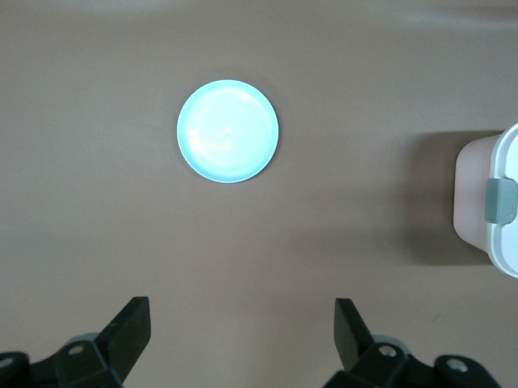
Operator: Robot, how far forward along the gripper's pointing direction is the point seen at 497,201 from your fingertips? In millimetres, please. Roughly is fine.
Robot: 281 mm.
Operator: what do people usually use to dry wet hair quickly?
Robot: a hair dryer
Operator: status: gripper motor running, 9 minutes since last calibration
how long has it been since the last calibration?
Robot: it's been 9 minutes since the last calibration.
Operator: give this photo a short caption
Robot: gripper over a pale blue dish
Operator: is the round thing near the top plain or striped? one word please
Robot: plain
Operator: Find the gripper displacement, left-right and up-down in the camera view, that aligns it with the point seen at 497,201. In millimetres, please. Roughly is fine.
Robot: Right by 344 mm and up by 32 mm.
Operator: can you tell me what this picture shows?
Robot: a pale blue round dish and part of a white container with a grey-blue clip sit on a greyish surface, with two black gripper fingers at the bottom edge.
